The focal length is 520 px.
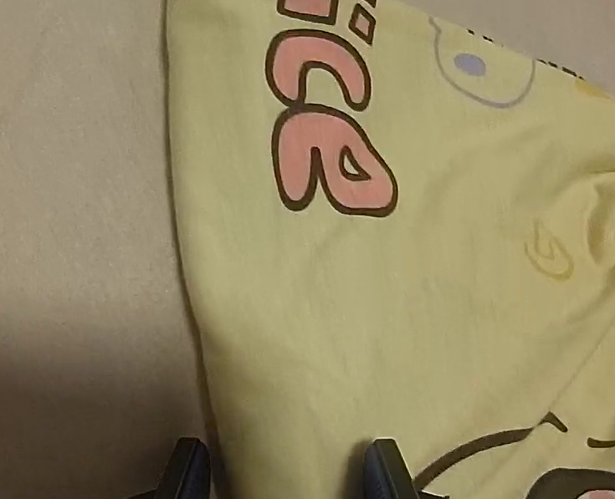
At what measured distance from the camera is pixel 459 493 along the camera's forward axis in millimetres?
128

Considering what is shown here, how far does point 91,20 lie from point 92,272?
0.089 meters

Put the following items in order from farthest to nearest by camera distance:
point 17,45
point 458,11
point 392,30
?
point 458,11, point 392,30, point 17,45

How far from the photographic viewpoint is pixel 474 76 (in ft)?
0.610

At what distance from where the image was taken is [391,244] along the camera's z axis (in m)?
0.147

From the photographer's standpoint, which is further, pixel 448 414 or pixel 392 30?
pixel 392 30

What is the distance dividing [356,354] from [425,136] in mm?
80

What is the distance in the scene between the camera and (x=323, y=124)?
0.148 m

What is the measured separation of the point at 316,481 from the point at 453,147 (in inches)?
4.69

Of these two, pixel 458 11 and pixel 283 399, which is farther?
pixel 458 11

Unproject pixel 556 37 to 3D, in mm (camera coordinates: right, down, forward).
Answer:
(163, -145, 295)

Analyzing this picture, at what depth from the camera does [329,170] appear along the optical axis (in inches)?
5.68

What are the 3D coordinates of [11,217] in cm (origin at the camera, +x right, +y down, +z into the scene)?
(-7.2, -1.0, 11.2)

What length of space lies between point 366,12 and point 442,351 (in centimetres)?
11.5

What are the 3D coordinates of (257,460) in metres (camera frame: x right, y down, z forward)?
(-0.011, 0.047, 0.108)

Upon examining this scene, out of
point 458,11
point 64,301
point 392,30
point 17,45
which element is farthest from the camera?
point 458,11

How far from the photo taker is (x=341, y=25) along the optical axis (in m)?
0.160

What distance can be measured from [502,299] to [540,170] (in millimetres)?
64

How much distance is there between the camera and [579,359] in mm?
165

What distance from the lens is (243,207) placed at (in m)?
0.131

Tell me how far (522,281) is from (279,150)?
94 mm

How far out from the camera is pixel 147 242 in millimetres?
125

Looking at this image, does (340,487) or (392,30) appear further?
(392,30)
